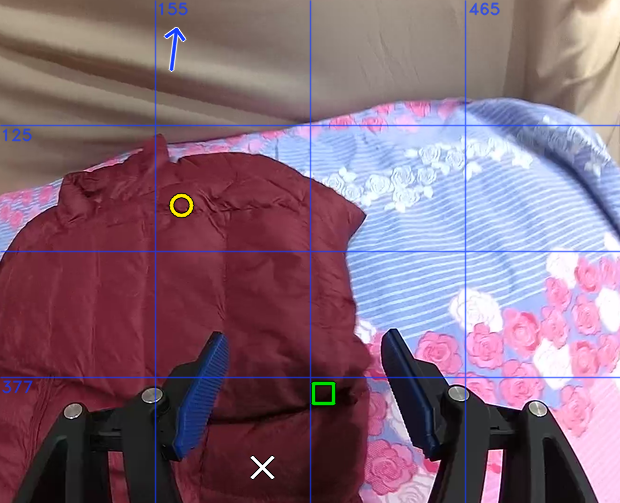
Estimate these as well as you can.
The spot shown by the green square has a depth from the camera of 14.5 centimetres.
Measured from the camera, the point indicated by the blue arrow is 21.2 centimetres away.
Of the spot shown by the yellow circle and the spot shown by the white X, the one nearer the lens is the spot shown by the white X.
